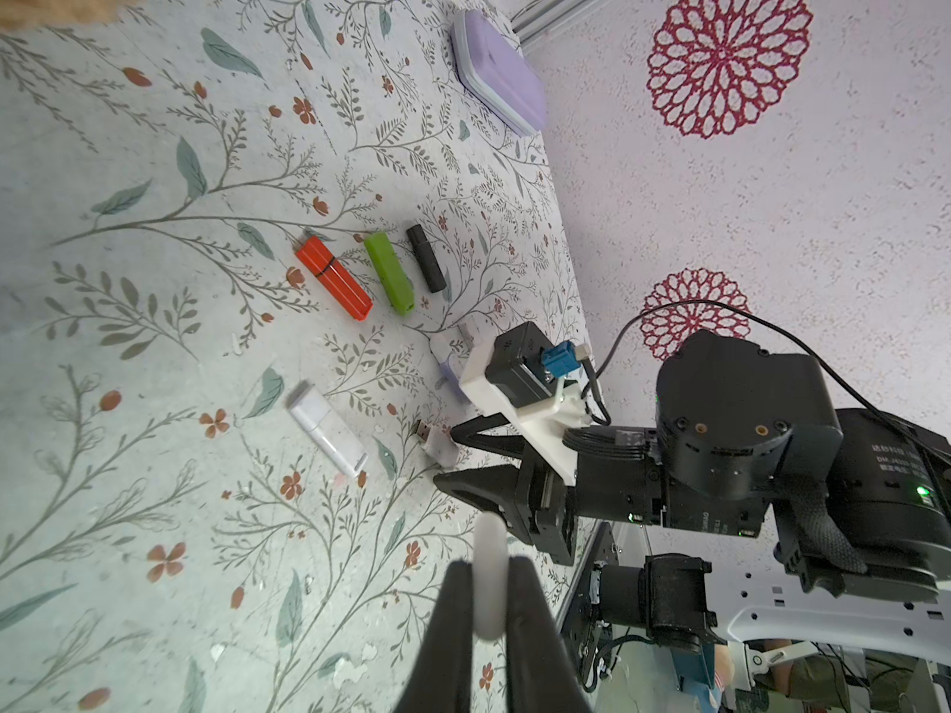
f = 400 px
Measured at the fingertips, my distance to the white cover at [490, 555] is 1.3cm.
